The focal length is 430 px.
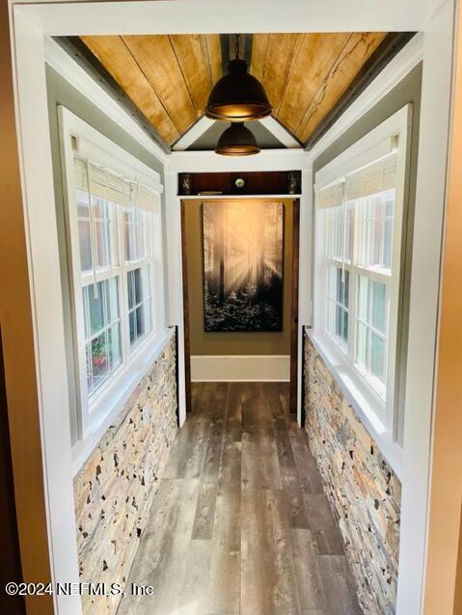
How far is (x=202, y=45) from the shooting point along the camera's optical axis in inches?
102

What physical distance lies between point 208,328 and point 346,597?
142 inches

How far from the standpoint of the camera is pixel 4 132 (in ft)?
3.68

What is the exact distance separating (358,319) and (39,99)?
2046 mm

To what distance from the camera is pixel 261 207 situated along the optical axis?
5.23m

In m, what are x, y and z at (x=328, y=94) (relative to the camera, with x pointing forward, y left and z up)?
(2.56, -0.58, 1.26)

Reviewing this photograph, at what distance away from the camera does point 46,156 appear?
1.27m

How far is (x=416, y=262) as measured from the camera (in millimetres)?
1272

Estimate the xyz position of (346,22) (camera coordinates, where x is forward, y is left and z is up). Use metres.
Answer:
(1.18, -0.32, 0.78)

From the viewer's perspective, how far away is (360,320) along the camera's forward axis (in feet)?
8.56

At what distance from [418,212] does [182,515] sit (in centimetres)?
253

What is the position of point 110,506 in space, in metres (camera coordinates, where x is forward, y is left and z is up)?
(2.12, 0.59, -0.98)

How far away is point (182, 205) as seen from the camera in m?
4.15

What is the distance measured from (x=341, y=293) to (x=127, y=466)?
6.13 feet

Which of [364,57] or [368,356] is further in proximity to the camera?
[368,356]

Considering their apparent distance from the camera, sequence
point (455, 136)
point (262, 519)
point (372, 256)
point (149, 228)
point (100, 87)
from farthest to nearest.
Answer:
point (149, 228)
point (262, 519)
point (372, 256)
point (100, 87)
point (455, 136)

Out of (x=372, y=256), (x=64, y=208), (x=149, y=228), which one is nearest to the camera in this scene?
(x=64, y=208)

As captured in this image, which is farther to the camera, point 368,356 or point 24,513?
point 368,356

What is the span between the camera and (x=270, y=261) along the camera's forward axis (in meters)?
5.34

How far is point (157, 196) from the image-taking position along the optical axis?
11.9ft

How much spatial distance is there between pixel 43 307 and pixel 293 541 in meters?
2.22

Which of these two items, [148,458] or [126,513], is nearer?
[126,513]

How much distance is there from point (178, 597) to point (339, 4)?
261 centimetres
